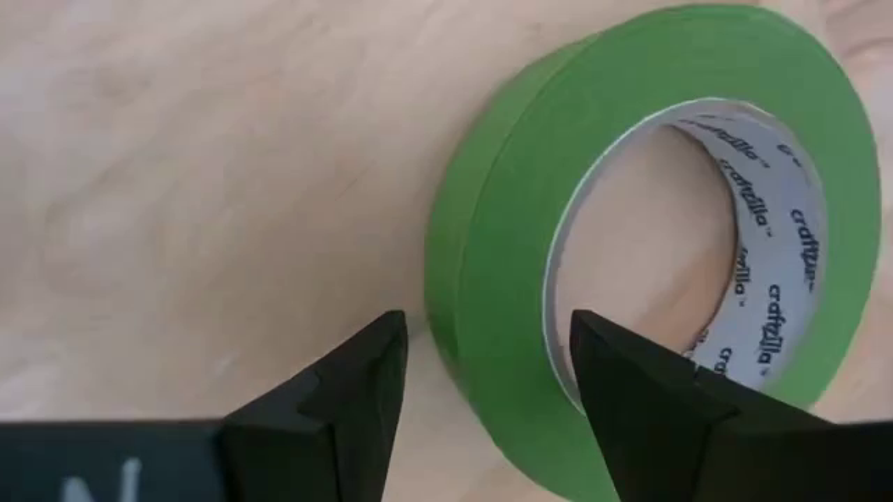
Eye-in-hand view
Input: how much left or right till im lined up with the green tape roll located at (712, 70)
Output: right by 0.045 m
